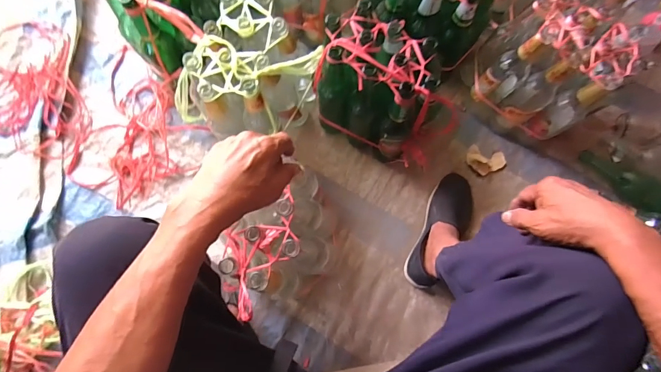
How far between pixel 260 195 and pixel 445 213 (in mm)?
485

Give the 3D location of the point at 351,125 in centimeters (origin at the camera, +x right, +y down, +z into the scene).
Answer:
(4.5, -12.3, 75.3)

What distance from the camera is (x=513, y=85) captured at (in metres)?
0.74

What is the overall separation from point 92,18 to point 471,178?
1.02 metres

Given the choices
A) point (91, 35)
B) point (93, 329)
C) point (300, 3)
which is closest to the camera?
point (93, 329)

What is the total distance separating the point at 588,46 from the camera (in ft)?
2.10

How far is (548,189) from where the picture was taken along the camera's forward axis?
39.7 cm

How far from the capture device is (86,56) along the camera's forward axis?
0.94 m

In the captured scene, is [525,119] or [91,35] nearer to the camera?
[525,119]

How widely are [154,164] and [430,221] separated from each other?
24.55 inches

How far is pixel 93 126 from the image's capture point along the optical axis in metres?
0.90

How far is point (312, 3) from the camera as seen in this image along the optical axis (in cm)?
80.0

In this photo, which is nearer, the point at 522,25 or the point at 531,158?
the point at 522,25

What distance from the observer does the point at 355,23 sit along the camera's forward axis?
647 mm

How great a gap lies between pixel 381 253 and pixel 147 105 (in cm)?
65.2

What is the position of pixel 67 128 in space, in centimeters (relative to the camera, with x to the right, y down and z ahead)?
(-60.6, -13.4, 88.3)

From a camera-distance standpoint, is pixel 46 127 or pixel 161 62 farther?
pixel 46 127

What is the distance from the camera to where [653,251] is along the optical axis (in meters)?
0.31

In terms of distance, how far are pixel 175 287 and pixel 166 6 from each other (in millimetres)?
547

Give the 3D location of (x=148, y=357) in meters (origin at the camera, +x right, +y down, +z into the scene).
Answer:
(-0.145, 0.137, 0.304)

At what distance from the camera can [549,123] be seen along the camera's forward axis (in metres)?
0.78

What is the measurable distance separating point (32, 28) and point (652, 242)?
1.29 m

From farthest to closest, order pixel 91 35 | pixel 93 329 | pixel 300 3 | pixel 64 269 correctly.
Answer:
1. pixel 91 35
2. pixel 300 3
3. pixel 64 269
4. pixel 93 329
